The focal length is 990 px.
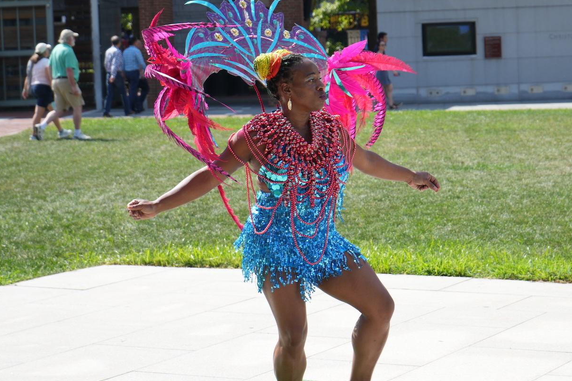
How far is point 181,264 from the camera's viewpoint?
8.95 meters

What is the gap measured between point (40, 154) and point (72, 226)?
5.96 m

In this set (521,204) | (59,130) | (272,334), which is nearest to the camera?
(272,334)

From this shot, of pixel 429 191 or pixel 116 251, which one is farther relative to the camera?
pixel 429 191

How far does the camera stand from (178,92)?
4.59 meters

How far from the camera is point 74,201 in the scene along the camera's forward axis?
39.5 ft

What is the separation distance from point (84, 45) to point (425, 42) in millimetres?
9671

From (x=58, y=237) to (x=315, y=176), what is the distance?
6478 millimetres

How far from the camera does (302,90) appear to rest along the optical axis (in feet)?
13.8

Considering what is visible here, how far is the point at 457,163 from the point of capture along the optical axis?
1349 centimetres

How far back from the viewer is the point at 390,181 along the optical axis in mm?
13201

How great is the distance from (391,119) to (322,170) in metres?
15.6

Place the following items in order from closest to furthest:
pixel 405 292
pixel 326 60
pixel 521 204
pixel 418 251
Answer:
1. pixel 326 60
2. pixel 405 292
3. pixel 418 251
4. pixel 521 204

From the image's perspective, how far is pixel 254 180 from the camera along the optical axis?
4637mm

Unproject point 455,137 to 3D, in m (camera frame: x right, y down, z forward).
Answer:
(2.80, -0.87, 16.27)

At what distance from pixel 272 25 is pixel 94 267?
182 inches

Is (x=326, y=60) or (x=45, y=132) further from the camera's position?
(x=45, y=132)

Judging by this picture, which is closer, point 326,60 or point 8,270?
point 326,60

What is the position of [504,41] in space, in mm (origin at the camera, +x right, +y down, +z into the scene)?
(5698, -3879, 25503)

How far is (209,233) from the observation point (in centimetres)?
1027

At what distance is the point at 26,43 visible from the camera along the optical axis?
2768 centimetres

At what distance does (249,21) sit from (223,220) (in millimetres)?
6072

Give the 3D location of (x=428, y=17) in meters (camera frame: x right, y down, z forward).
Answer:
(3.73, -4.53, 25.65)
